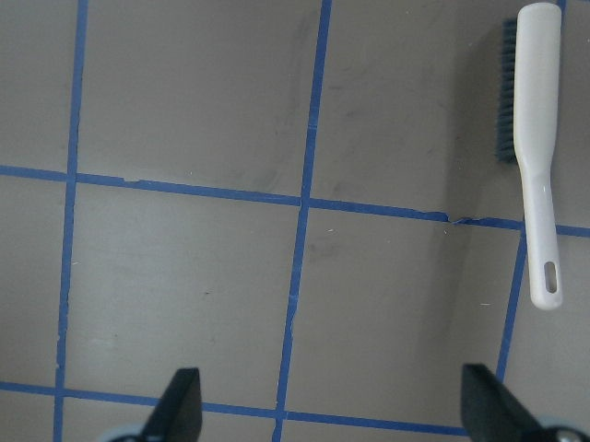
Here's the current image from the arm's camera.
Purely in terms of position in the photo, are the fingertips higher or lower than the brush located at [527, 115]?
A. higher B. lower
B. lower
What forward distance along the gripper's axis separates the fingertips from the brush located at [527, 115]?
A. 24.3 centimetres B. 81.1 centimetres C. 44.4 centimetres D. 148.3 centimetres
A. 24.3 centimetres
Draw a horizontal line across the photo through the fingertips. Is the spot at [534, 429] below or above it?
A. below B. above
A. below
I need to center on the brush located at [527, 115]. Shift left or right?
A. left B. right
B. right
